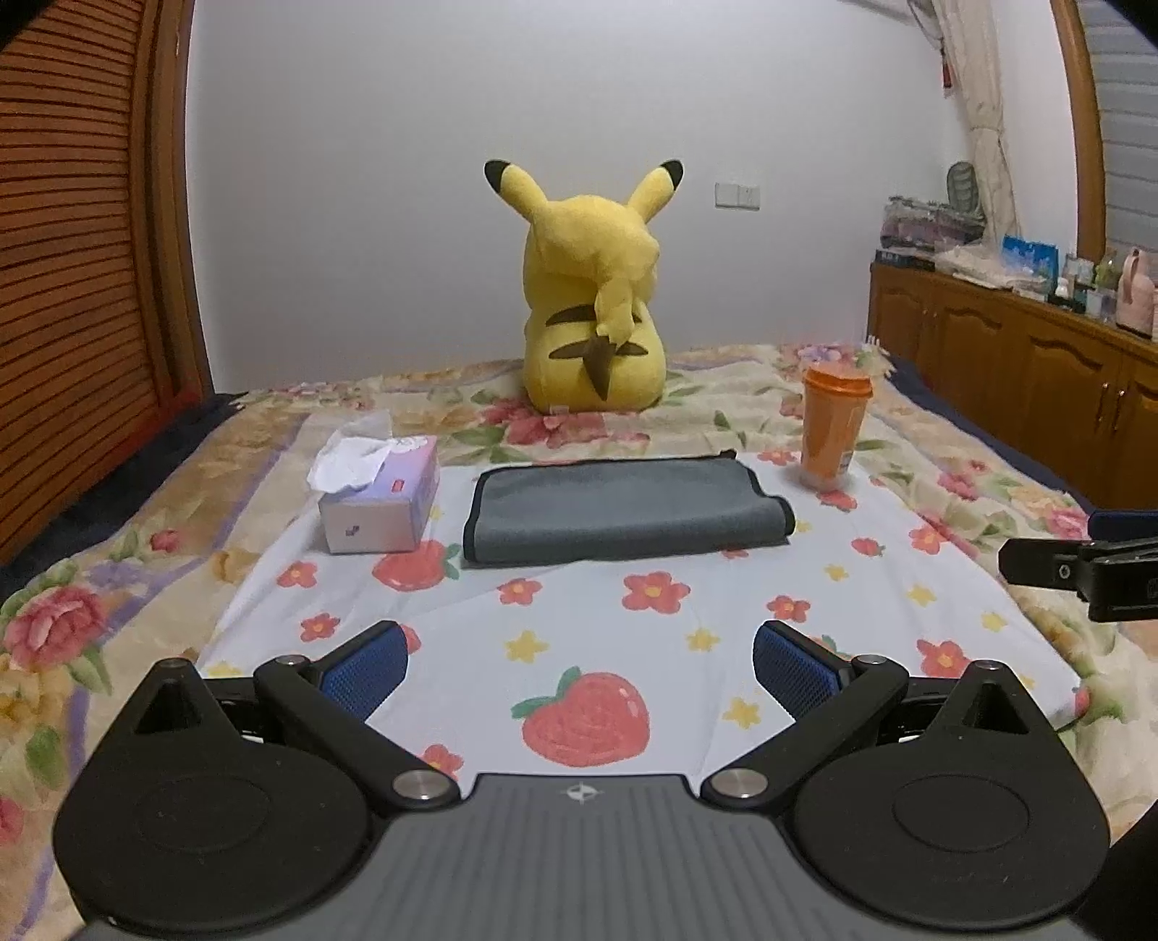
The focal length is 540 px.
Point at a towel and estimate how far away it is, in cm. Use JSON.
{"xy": [623, 511], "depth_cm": 50.2}
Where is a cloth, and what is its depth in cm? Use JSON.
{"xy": [905, 580], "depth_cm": 42.0}
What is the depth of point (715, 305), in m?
1.822
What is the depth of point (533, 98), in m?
1.395
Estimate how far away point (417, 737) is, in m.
0.294
